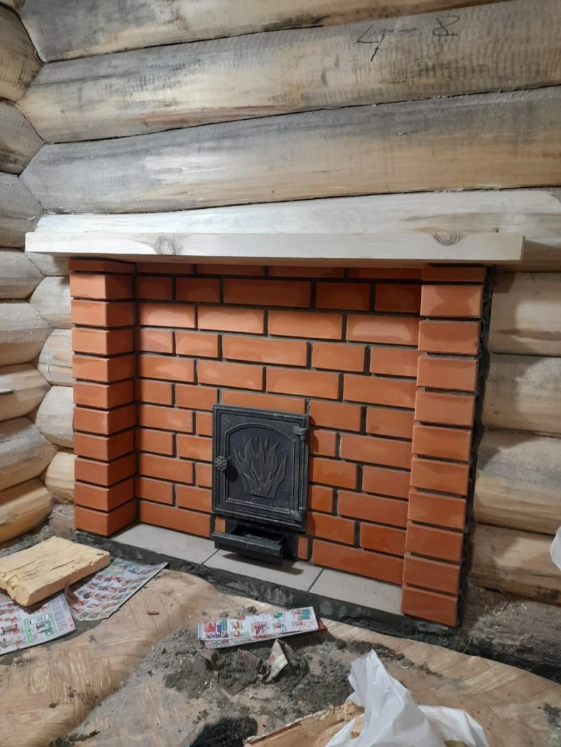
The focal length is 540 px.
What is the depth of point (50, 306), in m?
2.443
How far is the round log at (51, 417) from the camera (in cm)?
248.8
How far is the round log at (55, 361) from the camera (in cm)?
247.9
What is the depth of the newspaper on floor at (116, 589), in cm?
210.2
